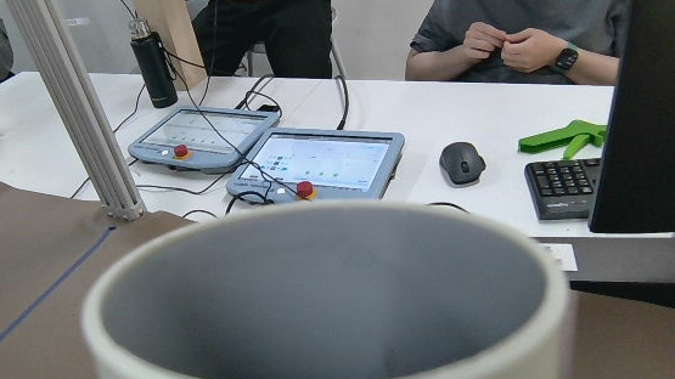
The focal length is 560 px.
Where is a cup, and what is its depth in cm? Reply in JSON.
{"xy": [325, 346], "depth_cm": 14.5}
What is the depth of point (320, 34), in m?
1.721
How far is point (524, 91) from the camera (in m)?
1.172
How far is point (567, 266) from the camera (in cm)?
67.6
